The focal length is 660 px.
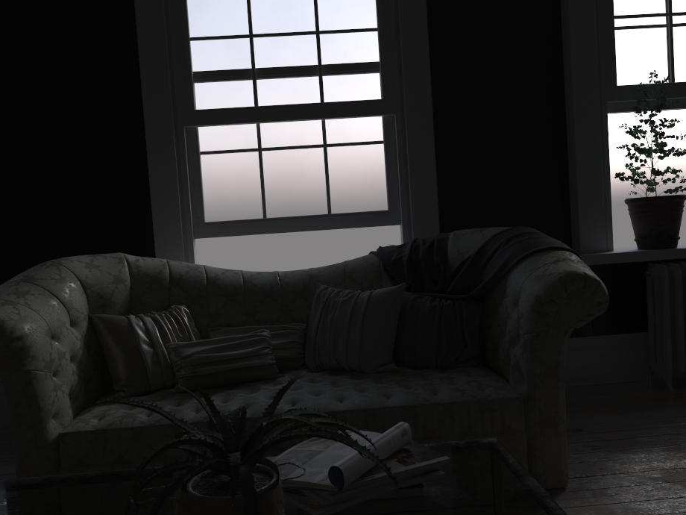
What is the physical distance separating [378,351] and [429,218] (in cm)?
128

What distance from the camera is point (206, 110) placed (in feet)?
13.9

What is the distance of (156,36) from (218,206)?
1.13 meters

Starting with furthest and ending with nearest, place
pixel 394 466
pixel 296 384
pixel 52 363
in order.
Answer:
pixel 296 384
pixel 52 363
pixel 394 466

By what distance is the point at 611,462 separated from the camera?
3127 mm

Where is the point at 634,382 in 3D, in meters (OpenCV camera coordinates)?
(2.00, 0.85, 4.52)

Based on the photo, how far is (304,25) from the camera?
427 cm

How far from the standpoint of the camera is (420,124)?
428cm

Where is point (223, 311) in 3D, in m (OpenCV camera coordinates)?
(-0.67, 0.30, 3.69)

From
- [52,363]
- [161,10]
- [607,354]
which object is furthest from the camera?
[607,354]

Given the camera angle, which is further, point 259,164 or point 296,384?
point 259,164

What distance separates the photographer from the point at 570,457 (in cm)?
322

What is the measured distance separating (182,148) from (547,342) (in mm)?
2596

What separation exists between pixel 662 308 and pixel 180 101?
132 inches

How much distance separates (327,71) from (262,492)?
352 cm

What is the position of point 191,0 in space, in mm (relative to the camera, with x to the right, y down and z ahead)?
(-966, -1635, 4221)

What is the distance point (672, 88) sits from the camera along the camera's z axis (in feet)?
14.4

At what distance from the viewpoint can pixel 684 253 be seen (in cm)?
426

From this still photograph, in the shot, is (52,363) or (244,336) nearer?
(52,363)

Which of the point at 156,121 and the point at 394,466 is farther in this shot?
the point at 156,121

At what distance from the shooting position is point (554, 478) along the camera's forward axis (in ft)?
9.35

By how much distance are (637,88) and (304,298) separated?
99.6 inches

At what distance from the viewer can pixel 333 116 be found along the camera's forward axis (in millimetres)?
4282
